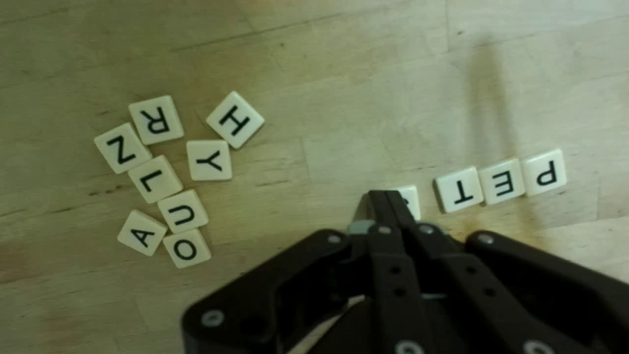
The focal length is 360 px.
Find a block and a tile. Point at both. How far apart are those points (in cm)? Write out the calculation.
Block: pixel (125, 153), depth ≈ 16.3 cm
Tile: pixel (154, 112), depth ≈ 15.6 cm
Offset in the image plane ≈ 2.3 cm
Depth offset = 16.3 - 15.6 = 0.7 cm
Total distance = √(offset in the image plane² + depth offset²) = √(2.3² + 0.7²) = 2.4 cm
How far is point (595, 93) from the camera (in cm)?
15.8
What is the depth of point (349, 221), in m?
0.179
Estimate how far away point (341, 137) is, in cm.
16.4
